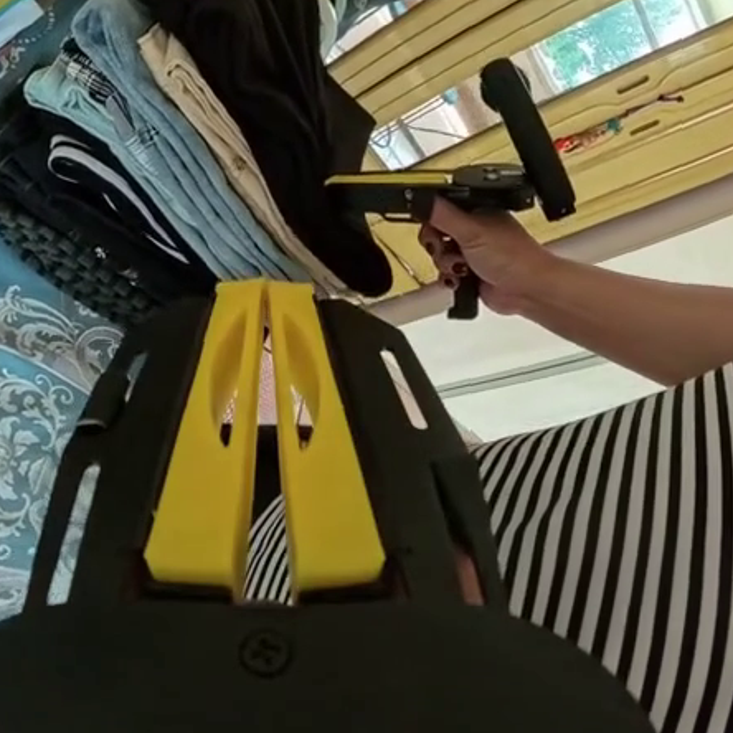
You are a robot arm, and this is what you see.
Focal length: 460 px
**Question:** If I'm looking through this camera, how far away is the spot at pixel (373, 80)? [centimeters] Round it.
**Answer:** Approximately 99 centimeters.

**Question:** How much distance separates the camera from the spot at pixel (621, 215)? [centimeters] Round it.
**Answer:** Depth: 132 centimeters.

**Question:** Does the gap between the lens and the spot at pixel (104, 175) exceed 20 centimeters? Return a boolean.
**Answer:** True

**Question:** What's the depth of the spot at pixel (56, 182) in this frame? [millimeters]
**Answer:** It's 331 millimeters away.

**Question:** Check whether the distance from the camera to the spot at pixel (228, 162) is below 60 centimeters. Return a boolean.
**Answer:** True

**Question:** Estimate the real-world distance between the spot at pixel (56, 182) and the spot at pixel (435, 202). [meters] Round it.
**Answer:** My estimate is 0.34 meters.

